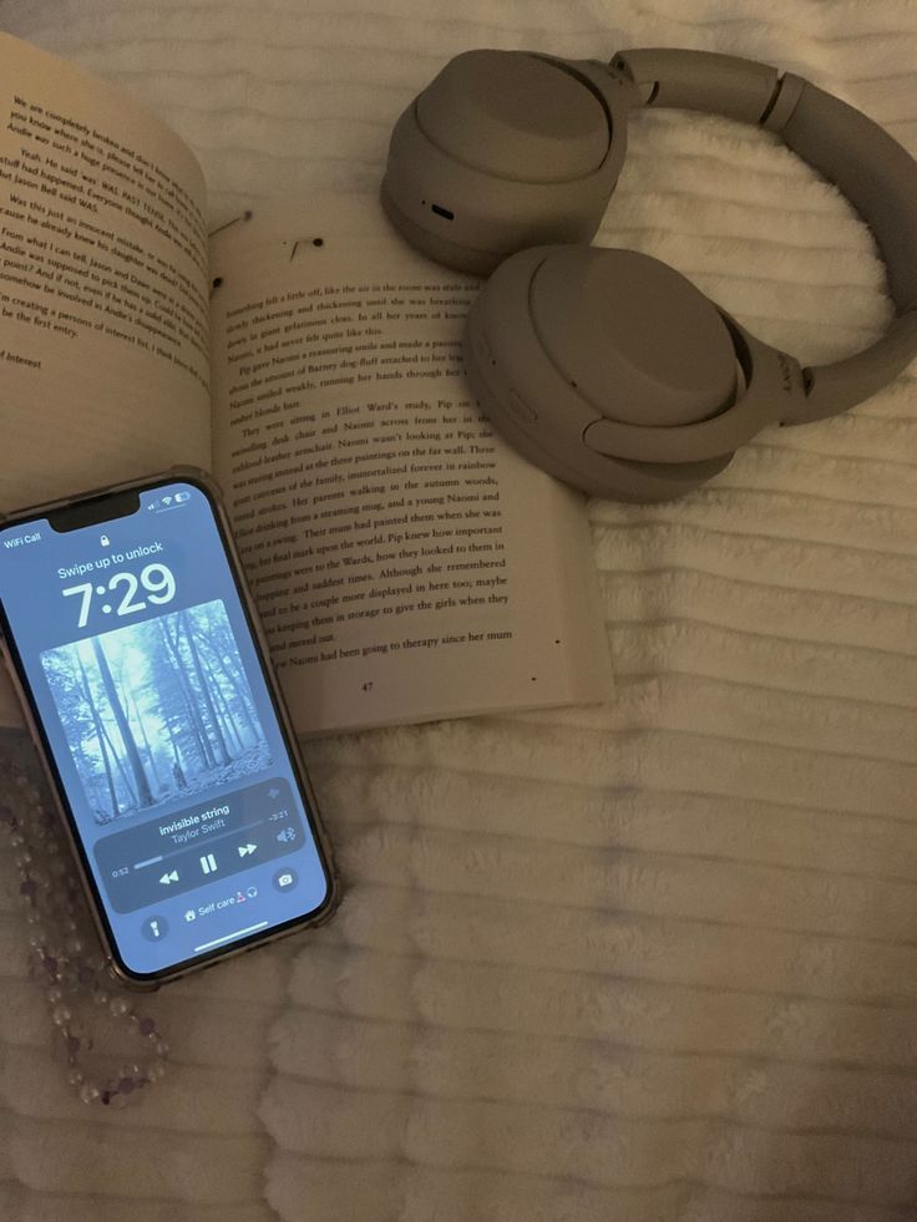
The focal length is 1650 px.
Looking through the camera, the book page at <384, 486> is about 53.8 cm away.
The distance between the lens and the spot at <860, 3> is 63.2 cm.
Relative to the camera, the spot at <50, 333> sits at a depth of 51.2 cm.
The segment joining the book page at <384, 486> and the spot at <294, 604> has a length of 4.9 cm.
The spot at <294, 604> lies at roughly 52.8 cm from the camera.
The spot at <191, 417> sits 53.4 cm from the camera.
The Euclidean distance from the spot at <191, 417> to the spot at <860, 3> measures 31.1 cm.
